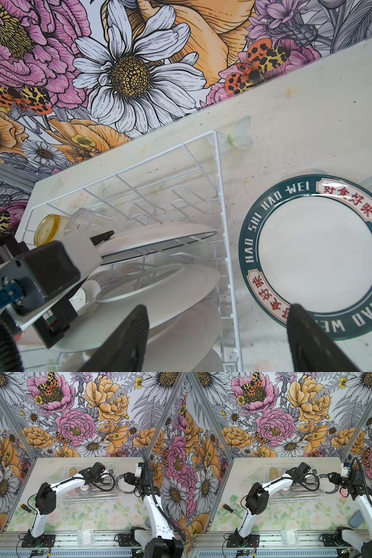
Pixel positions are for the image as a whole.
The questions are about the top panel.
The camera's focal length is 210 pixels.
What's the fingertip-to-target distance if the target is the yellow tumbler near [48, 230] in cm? approx. 43.6 cm
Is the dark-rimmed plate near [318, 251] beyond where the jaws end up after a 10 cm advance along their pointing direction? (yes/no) yes
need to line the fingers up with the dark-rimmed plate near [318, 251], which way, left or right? right
